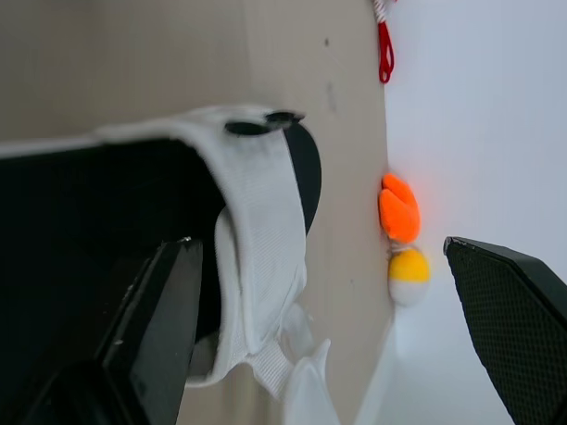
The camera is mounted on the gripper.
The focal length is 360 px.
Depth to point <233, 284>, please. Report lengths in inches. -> 5 in
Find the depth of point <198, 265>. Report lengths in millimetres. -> 95 mm
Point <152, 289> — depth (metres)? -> 0.07 m
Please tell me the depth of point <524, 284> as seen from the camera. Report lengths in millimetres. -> 69 mm
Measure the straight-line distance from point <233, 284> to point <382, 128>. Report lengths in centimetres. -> 47 cm
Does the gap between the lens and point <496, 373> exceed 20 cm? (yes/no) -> No
